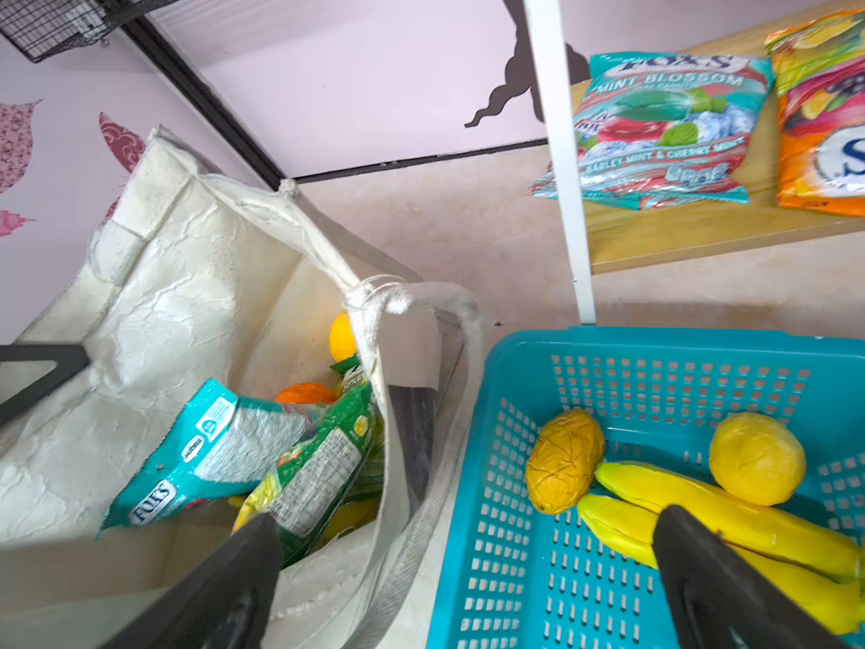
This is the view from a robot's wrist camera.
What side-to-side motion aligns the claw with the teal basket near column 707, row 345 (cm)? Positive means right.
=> 16.3
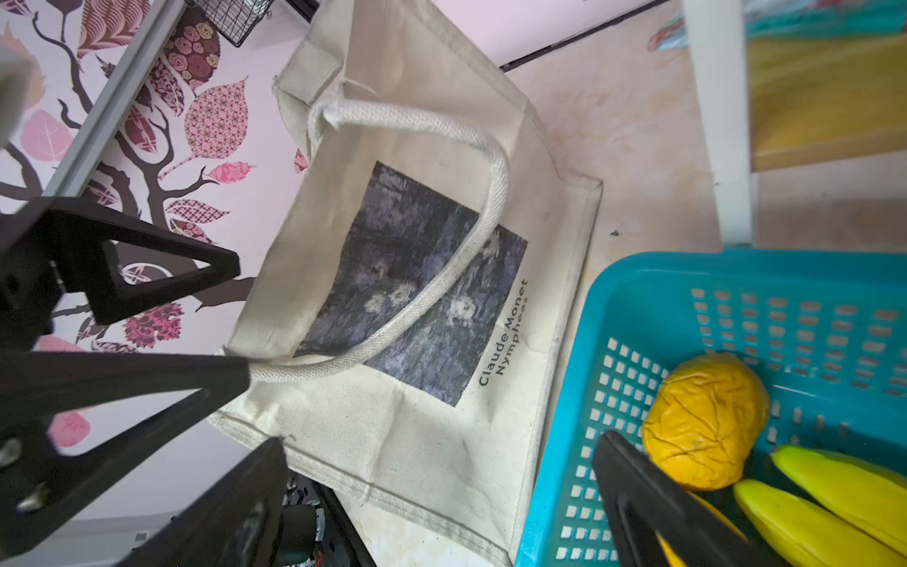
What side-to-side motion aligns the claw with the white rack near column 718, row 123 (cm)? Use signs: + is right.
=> 9.9
